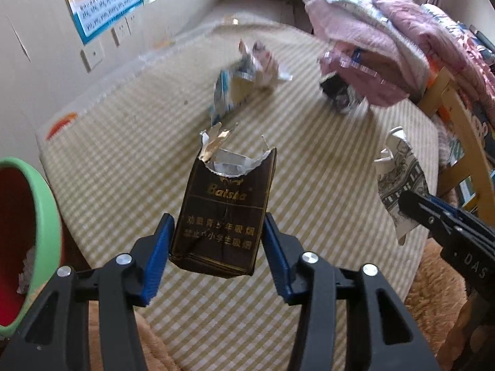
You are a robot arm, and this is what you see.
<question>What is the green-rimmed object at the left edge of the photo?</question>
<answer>It looks like a round bin or tub with a green rim and a dark red inside.</answer>
<question>Figure out whether the torn brown cigarette pack at pixel (222, 209) or the checked mat at pixel (150, 168) is nearer the camera. Tell me briefly.</question>
<answer>That's the torn brown cigarette pack.</answer>
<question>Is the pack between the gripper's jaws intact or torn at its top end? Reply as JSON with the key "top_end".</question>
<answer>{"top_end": "torn"}</answer>
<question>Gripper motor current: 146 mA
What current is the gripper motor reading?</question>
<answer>146 mA</answer>
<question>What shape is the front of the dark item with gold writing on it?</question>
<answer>It is roughly rectangular, with a ragged end.</answer>
<question>I'm about to grab the torn brown cigarette pack at pixel (222, 209). How wide is it? Tell me briefly.</question>
<answer>My estimate is 4.4 cm.</answer>
